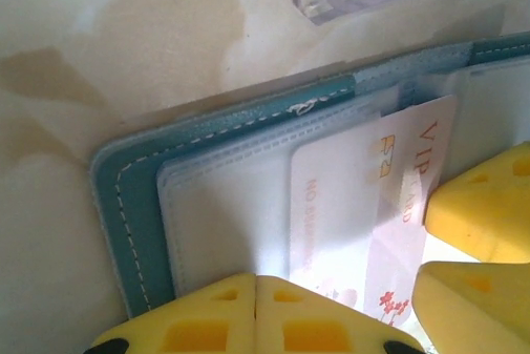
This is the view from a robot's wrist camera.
the teal-blue card holder at (128, 205) offset from gripper (L/R) - Left by 2.2 cm.
tool-frame up/down offset to the teal-blue card holder at (128, 205) - Up by 3.2 cm.
